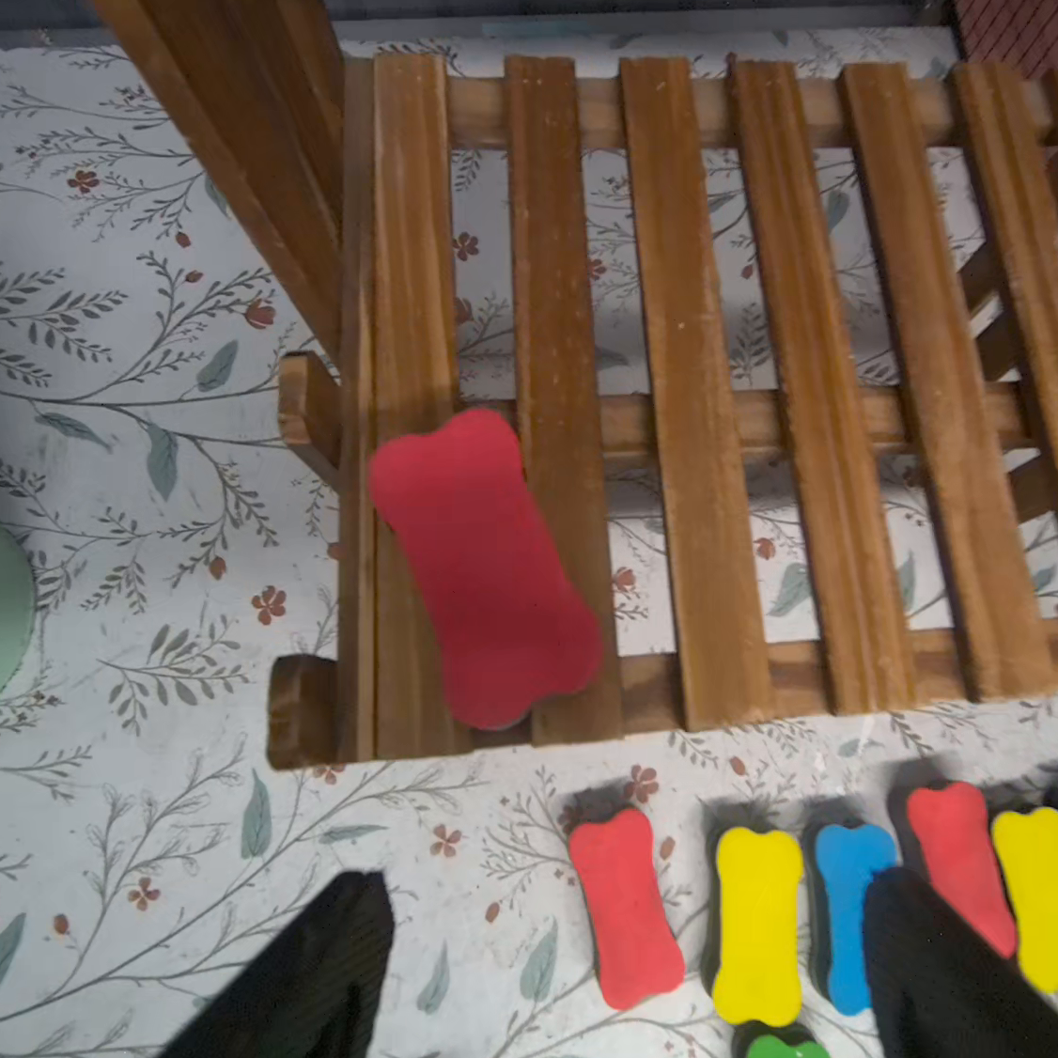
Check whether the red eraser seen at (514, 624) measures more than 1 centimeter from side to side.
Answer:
Yes
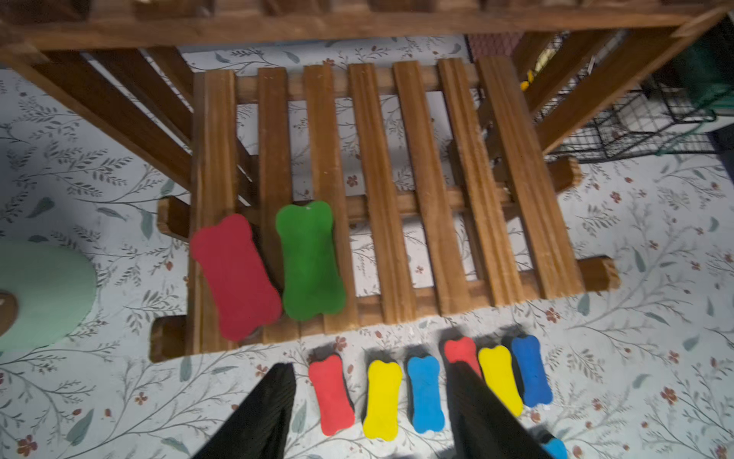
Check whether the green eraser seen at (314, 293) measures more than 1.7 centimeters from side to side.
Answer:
Yes
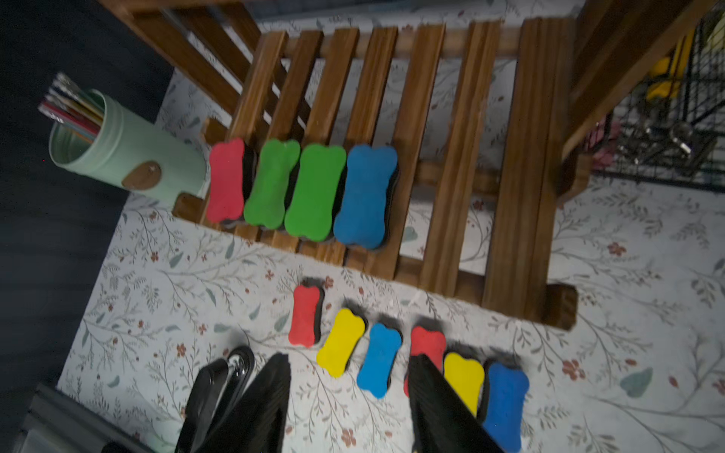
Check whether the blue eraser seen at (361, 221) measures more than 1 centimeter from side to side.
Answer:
Yes
